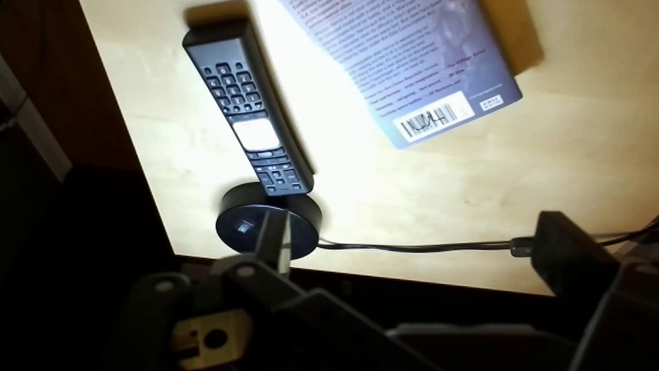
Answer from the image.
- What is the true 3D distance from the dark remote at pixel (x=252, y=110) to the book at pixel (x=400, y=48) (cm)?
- Approximately 13.1 cm
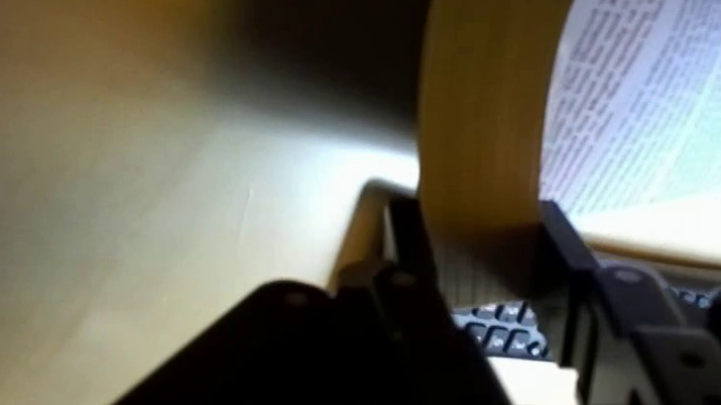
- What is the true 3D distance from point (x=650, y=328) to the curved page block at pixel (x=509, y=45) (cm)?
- Approximately 5.4 cm
